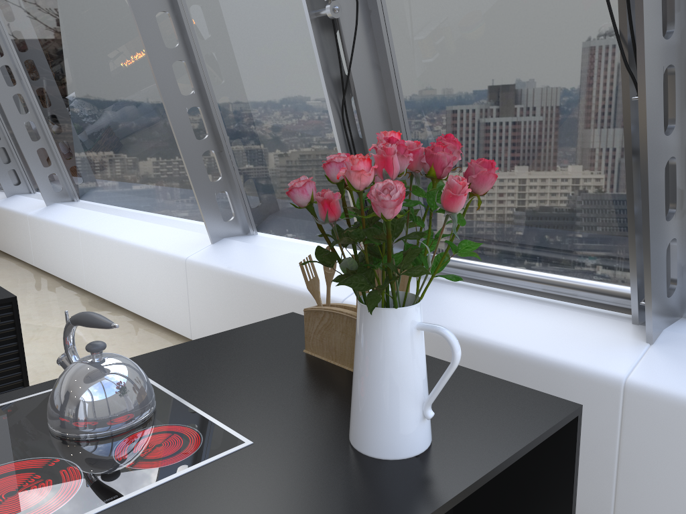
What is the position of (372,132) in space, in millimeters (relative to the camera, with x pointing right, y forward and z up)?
(136, 2768, 582)

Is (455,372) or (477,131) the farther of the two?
(477,131)

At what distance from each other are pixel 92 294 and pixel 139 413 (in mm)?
4750

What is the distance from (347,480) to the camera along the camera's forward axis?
3.40 ft

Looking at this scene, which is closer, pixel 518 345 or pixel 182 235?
pixel 518 345

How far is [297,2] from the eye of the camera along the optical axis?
117 inches

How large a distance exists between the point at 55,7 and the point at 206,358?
458 centimetres

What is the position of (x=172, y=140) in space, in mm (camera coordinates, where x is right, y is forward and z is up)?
(-1302, 4538, 893)

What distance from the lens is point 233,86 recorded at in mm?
3672

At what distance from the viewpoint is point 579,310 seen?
236 cm

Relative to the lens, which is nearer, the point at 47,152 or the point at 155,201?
the point at 155,201

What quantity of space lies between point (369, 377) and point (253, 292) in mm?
2444

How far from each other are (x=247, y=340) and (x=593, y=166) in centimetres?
146

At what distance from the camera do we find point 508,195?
2589mm

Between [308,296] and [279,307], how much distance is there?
275 millimetres

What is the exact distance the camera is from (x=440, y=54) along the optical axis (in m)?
2.52

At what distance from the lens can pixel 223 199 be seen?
4380 millimetres

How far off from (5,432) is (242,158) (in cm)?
292

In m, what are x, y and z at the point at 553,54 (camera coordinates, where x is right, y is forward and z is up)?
(0.77, 2.18, 0.74)

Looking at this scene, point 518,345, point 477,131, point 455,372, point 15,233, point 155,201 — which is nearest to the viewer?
point 455,372

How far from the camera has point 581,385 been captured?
205 cm

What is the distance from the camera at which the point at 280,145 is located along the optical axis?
360cm

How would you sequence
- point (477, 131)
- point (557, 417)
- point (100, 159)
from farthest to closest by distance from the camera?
point (100, 159)
point (477, 131)
point (557, 417)
